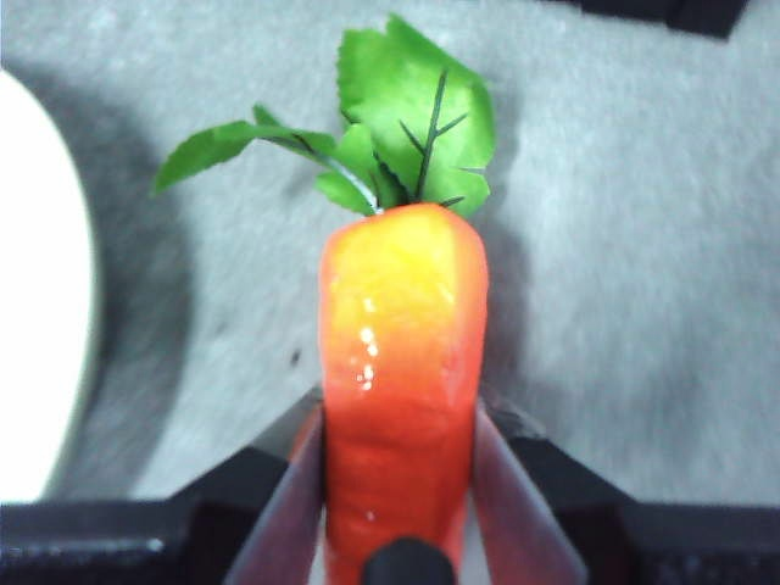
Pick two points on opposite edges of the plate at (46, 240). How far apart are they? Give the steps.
Real size ~ 10.2 cm
Opposite edges: (48, 117), (48, 489)
Apparent size = 489 - 117 = 372 px
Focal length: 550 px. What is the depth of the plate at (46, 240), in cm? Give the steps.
Distance = focal length * real size / apparent size = 550 * 10.2 / 372 = 15.1 cm
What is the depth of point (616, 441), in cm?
13.3
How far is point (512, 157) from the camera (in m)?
0.156
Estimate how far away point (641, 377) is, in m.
0.136
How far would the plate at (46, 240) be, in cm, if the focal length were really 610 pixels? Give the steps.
Distance = focal length * real size / apparent size = 610 * 10.2 / 372 = 16.7 cm
